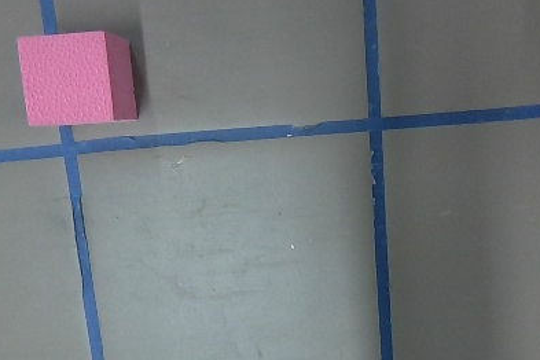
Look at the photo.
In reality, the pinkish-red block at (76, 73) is 7.6 cm wide.
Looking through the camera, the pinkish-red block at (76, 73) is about 43.5 cm away.
